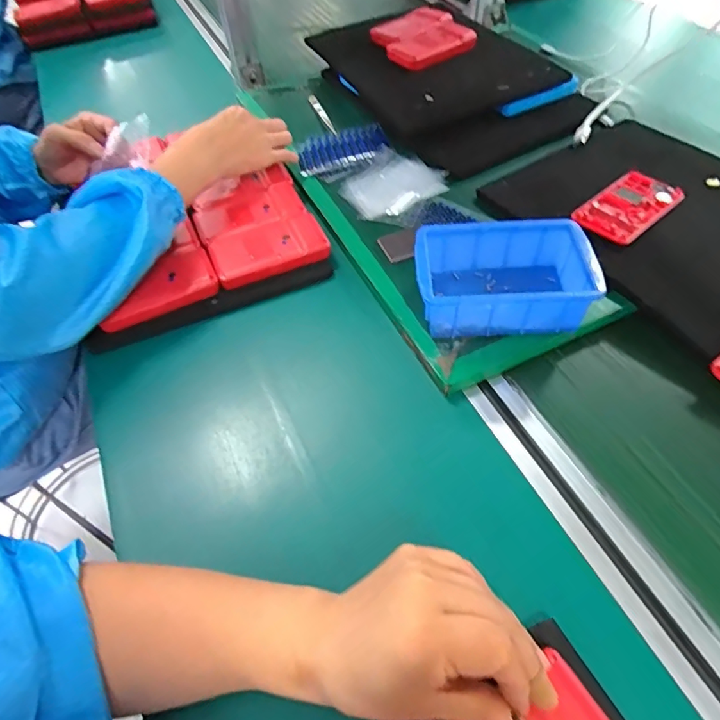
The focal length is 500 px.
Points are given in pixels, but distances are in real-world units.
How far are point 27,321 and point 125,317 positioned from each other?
0.278 feet

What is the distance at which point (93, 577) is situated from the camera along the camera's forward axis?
0.30 metres

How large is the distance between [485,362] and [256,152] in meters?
0.36

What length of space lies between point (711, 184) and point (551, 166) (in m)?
0.17

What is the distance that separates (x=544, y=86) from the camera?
2.157 feet

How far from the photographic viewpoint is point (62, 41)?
96.4 cm

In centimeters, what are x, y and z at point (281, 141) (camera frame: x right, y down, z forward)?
(-9.3, -26.0, 58.8)

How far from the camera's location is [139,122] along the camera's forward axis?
553mm

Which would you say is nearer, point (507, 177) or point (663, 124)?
point (507, 177)

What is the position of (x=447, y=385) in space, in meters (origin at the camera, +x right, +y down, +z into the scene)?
(0.073, 0.022, 0.416)

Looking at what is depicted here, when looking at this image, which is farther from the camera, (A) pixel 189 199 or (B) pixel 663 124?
(B) pixel 663 124

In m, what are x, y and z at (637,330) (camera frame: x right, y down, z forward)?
(0.256, -0.028, 0.457)

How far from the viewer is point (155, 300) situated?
0.49 metres

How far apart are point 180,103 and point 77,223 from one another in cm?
88.3

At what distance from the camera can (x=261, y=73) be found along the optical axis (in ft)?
2.60

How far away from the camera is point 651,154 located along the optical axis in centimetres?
59.1

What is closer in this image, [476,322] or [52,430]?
[476,322]

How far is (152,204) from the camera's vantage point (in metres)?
0.45

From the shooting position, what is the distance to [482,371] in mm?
428

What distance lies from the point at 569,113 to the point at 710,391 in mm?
416

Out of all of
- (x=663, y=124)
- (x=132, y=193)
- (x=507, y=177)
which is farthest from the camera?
(x=663, y=124)

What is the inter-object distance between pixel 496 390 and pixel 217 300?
11.24 inches

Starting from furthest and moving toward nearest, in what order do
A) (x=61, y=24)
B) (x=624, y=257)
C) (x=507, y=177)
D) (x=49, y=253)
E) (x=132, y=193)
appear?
(x=61, y=24) > (x=507, y=177) > (x=624, y=257) > (x=132, y=193) > (x=49, y=253)
